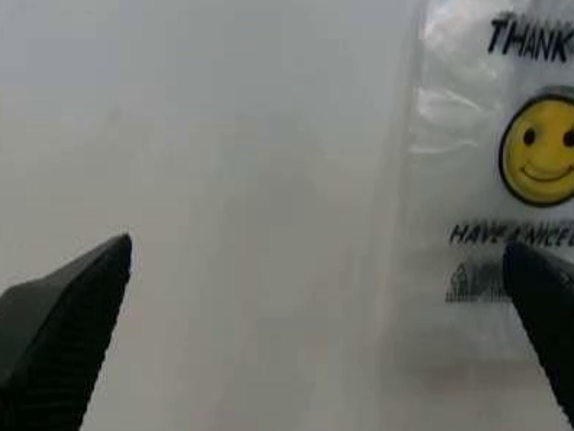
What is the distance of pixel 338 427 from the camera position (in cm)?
58.1

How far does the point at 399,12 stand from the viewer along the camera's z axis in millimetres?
481

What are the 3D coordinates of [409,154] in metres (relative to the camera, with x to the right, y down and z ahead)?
(0.124, -0.045, 0.481)

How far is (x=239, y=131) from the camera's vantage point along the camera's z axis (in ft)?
1.63

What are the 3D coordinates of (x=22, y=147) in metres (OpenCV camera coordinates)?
(-0.276, -0.053, 0.485)

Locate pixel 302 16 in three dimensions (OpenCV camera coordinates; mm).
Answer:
(15, -147, 476)

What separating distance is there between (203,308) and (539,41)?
1.353ft

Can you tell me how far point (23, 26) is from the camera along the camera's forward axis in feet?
1.51

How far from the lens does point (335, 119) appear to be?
0.50m

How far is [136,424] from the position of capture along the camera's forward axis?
56.4cm

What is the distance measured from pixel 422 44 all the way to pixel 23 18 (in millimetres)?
390

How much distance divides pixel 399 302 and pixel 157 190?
0.909 feet

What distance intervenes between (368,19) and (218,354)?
32.3cm

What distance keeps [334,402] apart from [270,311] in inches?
4.84

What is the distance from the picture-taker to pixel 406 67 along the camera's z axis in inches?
19.20

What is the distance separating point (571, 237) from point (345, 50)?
0.30 m

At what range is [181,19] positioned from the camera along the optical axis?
0.47 metres

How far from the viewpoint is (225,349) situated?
1.798 ft
